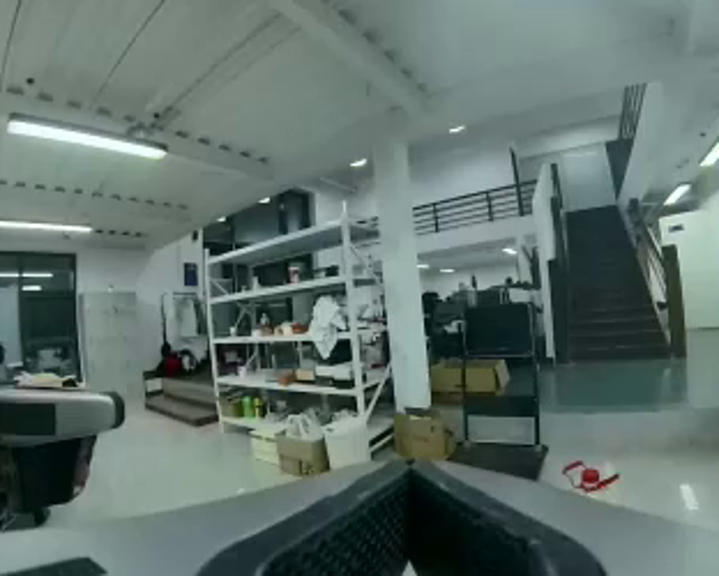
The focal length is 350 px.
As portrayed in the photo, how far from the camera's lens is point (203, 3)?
1.588 m

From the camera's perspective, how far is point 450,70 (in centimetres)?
232.5

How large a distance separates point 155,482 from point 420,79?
12.716ft

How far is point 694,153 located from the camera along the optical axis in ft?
10.629

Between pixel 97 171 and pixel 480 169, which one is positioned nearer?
pixel 97 171

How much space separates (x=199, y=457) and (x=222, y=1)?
138.94 inches

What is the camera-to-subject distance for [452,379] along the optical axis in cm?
289.5

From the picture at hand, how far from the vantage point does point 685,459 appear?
1.472m

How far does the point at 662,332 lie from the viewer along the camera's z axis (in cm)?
325.8

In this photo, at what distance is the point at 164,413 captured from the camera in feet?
14.893

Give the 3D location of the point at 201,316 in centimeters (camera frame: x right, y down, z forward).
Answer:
(-314.9, 55.8, 679.5)

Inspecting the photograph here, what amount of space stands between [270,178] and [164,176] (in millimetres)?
1285

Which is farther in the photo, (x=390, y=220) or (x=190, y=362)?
(x=190, y=362)

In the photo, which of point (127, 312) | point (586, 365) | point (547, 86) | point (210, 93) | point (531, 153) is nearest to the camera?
point (547, 86)

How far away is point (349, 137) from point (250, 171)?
1.184m

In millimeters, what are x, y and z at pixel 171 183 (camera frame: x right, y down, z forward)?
(-2329, -1277, 4059)

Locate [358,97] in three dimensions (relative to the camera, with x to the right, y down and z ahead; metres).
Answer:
(-0.043, -1.574, 2.707)

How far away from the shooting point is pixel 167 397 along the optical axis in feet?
17.309

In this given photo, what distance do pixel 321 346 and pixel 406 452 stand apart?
1063mm

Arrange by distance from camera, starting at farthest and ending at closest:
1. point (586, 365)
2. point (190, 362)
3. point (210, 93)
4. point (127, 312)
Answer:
1. point (190, 362)
2. point (127, 312)
3. point (586, 365)
4. point (210, 93)

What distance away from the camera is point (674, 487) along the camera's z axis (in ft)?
4.203

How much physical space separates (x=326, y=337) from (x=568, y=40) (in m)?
2.787
